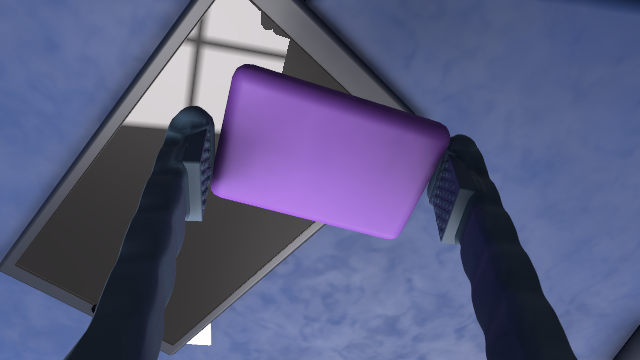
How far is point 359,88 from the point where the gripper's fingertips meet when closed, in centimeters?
17.7

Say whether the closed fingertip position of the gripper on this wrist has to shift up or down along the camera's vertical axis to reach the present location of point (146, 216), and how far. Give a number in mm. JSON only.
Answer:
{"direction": "down", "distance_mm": 20}

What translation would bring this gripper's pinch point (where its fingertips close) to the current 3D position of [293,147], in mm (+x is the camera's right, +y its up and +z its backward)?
(-13, 3, 15)

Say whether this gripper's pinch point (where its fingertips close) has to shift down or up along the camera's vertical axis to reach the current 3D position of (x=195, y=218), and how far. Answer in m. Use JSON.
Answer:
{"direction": "down", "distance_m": 0.024}

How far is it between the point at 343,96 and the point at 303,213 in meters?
0.054

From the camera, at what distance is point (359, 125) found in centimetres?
15.7

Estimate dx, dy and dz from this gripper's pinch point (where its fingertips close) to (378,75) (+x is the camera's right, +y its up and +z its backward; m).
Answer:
(0.047, 0.078, -0.168)

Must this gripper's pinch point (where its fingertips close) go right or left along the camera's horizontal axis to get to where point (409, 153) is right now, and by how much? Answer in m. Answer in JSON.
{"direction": "right", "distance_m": 0.033}

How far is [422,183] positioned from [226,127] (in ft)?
0.274

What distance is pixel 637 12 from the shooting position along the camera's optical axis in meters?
0.324

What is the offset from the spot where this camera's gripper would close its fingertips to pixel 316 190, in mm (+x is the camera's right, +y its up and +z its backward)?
(-4, -15, 4)

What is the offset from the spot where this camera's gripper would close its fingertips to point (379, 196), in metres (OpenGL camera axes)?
(0.023, -0.017, 0.002)

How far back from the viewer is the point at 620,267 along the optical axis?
0.464 meters

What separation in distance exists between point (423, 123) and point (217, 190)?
89mm

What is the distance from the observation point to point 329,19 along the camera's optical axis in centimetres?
32.1

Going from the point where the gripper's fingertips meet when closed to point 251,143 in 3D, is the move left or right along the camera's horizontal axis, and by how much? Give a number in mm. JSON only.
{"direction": "left", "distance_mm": 30}

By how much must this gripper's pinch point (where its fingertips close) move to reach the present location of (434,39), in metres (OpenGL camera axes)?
(0.090, 0.104, -0.154)

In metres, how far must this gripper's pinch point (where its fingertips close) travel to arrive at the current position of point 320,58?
0.172

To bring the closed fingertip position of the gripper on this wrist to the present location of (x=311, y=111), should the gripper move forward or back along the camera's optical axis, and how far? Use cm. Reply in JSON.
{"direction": "back", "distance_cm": 2.3}

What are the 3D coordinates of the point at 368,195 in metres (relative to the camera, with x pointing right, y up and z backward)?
(0.021, -0.007, -0.174)
